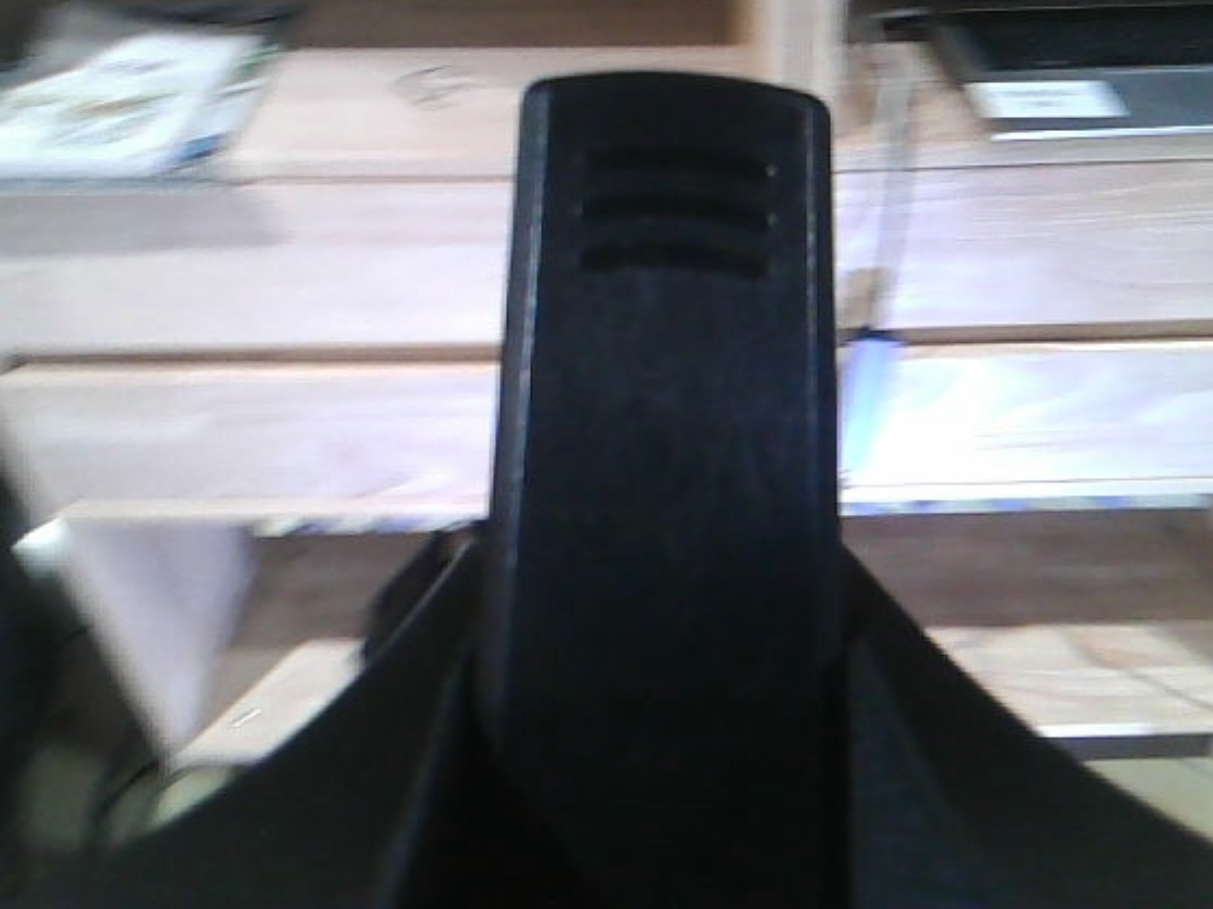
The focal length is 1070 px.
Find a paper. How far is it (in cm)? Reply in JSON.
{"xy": [1066, 98], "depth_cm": 71.2}
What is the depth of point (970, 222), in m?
0.711
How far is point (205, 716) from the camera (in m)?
1.042
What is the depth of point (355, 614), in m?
1.116
